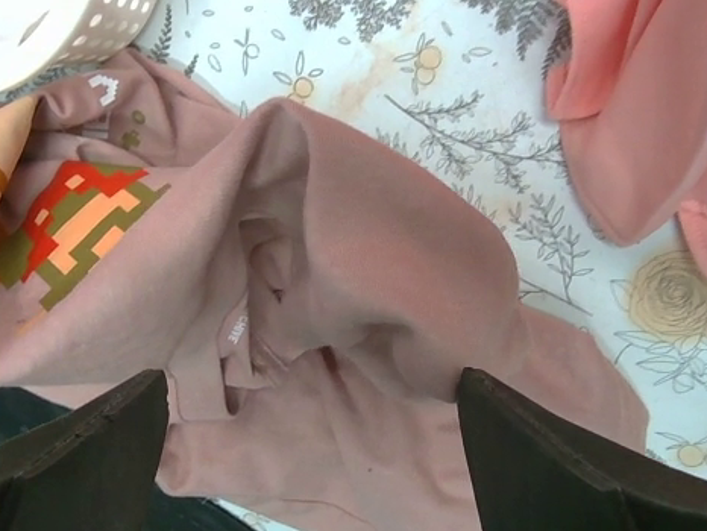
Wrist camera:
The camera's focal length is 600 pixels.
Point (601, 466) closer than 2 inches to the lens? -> no
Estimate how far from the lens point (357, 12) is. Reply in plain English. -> The depth is 11.1 inches.
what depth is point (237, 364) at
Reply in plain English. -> It's roughly 9.3 inches from the lens.
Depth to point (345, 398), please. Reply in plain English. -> Depth: 10.5 inches.
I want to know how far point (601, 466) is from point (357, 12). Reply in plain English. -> I get 9.7 inches.
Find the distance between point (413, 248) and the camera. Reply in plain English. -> The depth is 6.4 inches.
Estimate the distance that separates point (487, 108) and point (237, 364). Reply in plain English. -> approx 6.3 inches
